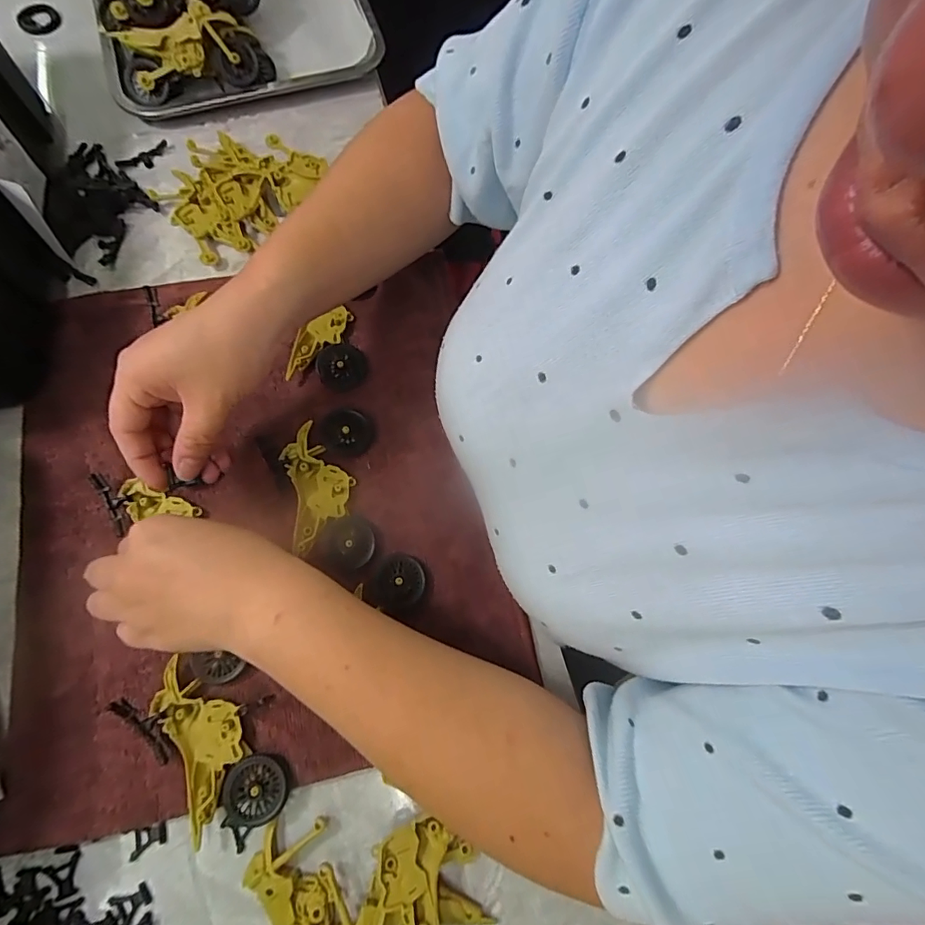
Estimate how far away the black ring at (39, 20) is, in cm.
49.7
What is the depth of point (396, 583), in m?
0.331
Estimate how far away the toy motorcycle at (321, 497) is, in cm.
35.4
